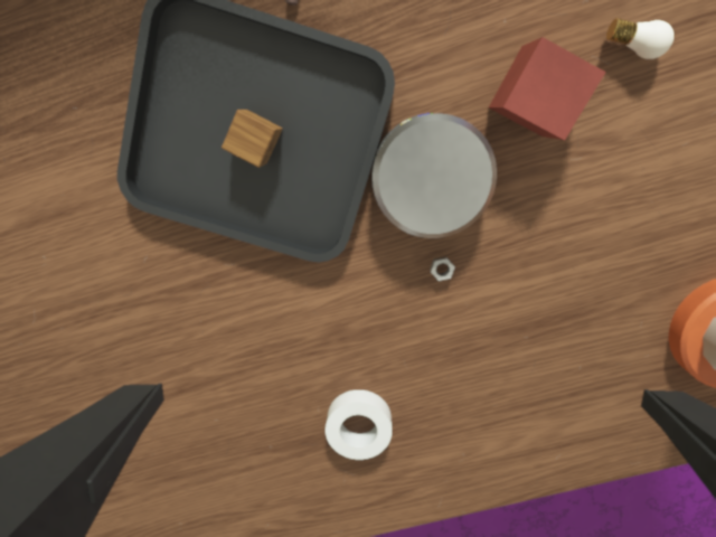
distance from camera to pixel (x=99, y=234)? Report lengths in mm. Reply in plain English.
From the lens, pixel (x=99, y=234) is about 404 mm away.
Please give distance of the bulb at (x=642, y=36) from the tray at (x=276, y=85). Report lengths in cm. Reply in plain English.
As the crow flies, the bulb at (x=642, y=36) to the tray at (x=276, y=85) is 24.5 cm.
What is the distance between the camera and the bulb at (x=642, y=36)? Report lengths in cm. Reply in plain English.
In this image, the depth of the bulb at (x=642, y=36) is roughly 33.2 cm.
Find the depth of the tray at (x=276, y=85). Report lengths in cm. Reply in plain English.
The camera is separated from the tray at (x=276, y=85) by 36.4 cm.
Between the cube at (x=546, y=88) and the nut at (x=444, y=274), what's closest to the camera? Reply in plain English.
Of the cube at (x=546, y=88) and the nut at (x=444, y=274), the camera is closer to the cube.
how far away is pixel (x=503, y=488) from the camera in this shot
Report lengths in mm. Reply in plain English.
Looking through the camera, pixel (x=503, y=488) is about 461 mm away.
